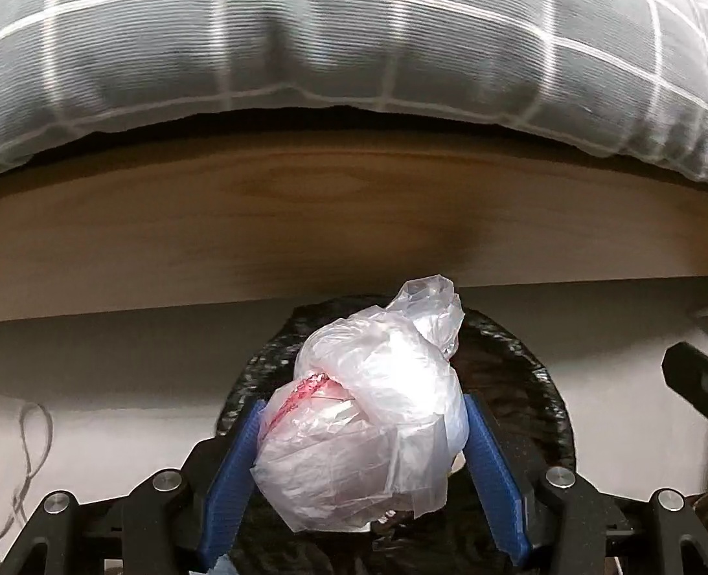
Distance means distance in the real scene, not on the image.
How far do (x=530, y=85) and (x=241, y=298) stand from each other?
24.6 cm

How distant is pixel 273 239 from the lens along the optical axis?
0.707 ft

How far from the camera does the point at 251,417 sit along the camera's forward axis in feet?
0.337

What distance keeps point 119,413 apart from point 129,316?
0.142m

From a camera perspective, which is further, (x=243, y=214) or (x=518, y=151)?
(x=243, y=214)

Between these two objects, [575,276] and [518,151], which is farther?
[575,276]

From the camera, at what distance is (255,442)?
0.331 ft

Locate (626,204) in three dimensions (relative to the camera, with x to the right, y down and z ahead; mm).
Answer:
(172, -55, 206)

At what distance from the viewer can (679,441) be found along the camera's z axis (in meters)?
0.550

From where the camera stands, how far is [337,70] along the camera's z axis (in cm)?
9.7

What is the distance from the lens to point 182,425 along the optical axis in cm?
47.8

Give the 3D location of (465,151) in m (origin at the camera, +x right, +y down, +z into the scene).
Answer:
(0.047, -0.059, 0.160)

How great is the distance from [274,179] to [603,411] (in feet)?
2.150

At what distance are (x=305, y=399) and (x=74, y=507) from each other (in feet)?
0.213

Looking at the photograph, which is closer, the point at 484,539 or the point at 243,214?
the point at 243,214

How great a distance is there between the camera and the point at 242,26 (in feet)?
0.270

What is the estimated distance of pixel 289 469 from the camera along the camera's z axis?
8.9 cm

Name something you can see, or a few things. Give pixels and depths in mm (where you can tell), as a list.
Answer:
- black bag (547,394): 289 mm
- crumpled clear plastic bag (365,434)
- grey checked duvet (302,24): 85 mm
